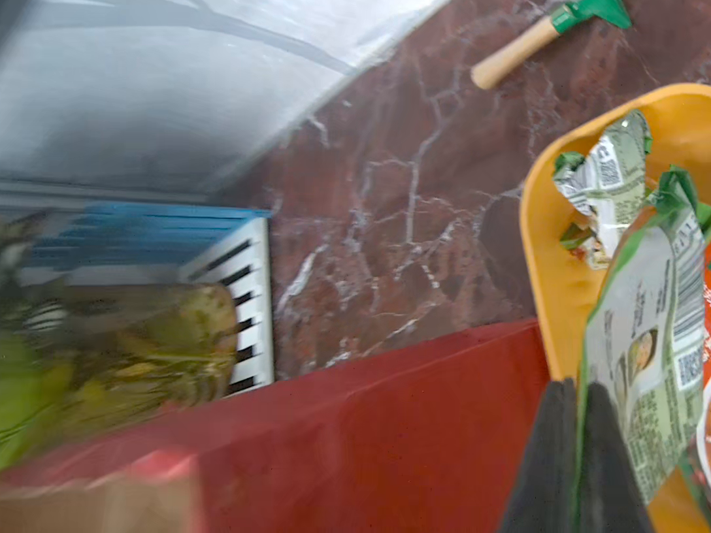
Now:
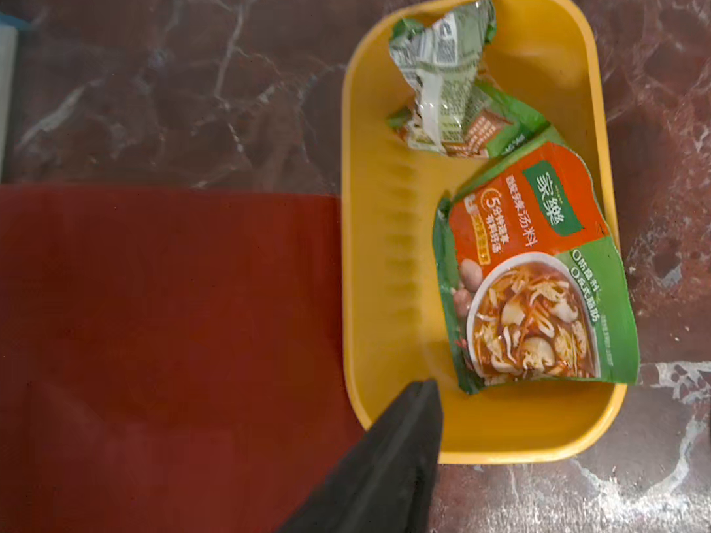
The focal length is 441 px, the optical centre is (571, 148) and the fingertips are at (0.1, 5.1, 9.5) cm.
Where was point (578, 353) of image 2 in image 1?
out of view
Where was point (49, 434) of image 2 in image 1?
out of view
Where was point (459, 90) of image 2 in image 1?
[631, 209]
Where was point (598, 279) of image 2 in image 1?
out of view
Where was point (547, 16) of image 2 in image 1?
[695, 107]
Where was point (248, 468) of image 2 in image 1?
out of view
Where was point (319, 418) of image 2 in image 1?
out of view
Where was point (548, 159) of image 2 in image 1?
out of view
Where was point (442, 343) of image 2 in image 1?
[677, 483]
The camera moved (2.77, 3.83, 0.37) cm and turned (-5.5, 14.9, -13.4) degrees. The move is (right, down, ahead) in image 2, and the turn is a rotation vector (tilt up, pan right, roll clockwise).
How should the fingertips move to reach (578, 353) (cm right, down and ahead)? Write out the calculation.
Same point in image 1: out of view, so can't triangulate
Depth ≈ 24.6 cm
Right of the camera ≈ 0.4 cm
Down from the camera ≈ 10.7 cm
From the fingertips = (right, down, depth) − fingertips = (0.4, 10.7, 24.6) − (0.1, 5.1, 9.5) = (0.3, 5.6, 15.1) cm
Between the fingers? no
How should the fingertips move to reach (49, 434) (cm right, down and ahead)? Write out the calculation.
Same point in image 1: out of view, so can't triangulate
Depth ≈ 13.3 cm
Right of the camera ≈ -15.8 cm
Down from the camera ≈ 8.1 cm
From the fingertips = (right, down, depth) − fingertips = (-15.8, 8.1, 13.3) − (0.1, 5.1, 9.5) = (-15.9, 3.0, 3.8) cm
Between the fingers? no
